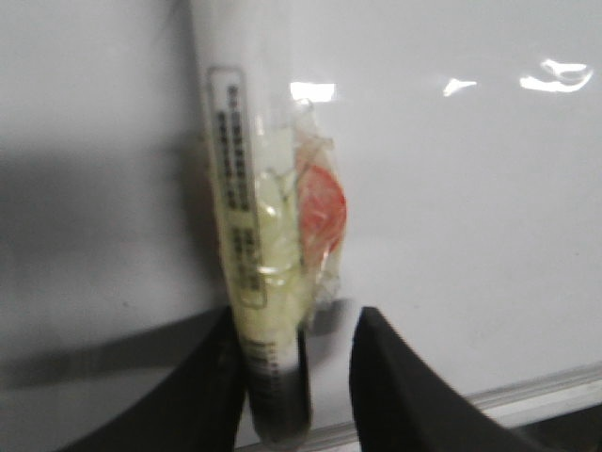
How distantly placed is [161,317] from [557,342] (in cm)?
13.6

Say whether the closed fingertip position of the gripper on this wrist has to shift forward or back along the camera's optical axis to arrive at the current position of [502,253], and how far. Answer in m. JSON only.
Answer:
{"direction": "forward", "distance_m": 0.020}

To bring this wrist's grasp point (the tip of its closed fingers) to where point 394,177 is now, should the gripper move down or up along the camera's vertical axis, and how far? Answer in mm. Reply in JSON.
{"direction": "up", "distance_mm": 40}

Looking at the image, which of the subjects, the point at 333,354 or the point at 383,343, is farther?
the point at 333,354

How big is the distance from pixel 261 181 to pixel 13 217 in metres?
0.052

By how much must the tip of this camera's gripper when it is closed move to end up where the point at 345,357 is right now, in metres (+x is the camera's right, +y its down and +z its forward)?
(0.013, 0.011, 0.020)

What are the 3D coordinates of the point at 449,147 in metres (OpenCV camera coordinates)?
(0.036, -0.015, 0.113)

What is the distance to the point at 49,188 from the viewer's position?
0.090 metres

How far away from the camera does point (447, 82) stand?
0.345 ft

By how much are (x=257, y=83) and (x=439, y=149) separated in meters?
0.059

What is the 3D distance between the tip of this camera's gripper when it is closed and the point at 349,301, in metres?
0.018

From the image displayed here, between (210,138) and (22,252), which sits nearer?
(210,138)

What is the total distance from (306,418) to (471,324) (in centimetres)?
7.0

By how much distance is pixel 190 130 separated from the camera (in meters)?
0.093

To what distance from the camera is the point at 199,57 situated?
2.73 inches

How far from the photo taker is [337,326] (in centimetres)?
12.9

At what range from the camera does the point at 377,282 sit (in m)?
0.127

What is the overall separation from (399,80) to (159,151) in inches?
2.08

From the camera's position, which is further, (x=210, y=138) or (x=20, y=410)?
(x=20, y=410)

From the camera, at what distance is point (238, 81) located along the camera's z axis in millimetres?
68

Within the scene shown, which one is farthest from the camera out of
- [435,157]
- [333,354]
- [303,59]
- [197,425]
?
[333,354]

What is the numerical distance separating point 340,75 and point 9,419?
0.364ft

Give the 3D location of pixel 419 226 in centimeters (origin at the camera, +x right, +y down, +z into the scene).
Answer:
(3.1, 0.5, 12.2)

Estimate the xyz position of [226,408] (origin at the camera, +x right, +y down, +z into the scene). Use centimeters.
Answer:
(-1.4, 3.7, 8.7)

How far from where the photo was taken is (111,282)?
0.337ft

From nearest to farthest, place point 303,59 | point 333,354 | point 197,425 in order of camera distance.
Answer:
point 197,425, point 303,59, point 333,354

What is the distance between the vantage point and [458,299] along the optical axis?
5.48 inches
